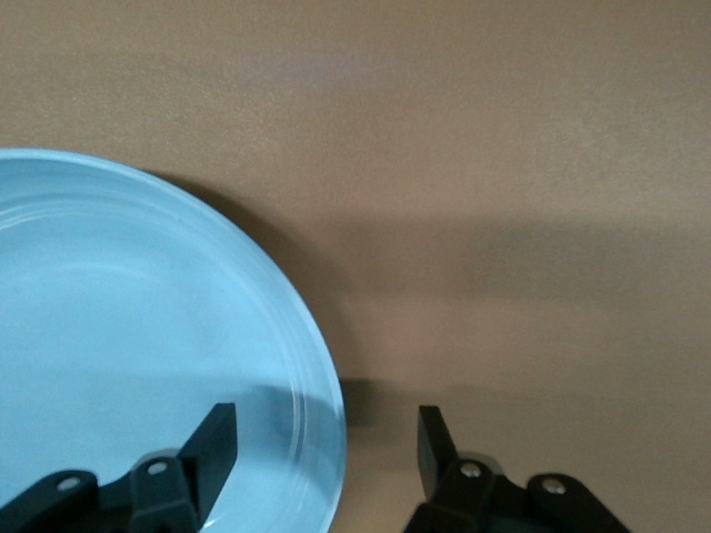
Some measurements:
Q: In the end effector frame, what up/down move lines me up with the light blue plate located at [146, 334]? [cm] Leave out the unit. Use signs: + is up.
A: 3.4
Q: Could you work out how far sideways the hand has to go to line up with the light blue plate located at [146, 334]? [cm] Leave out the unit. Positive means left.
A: 7.1
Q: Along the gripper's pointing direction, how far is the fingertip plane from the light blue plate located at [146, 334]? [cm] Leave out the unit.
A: 0.6
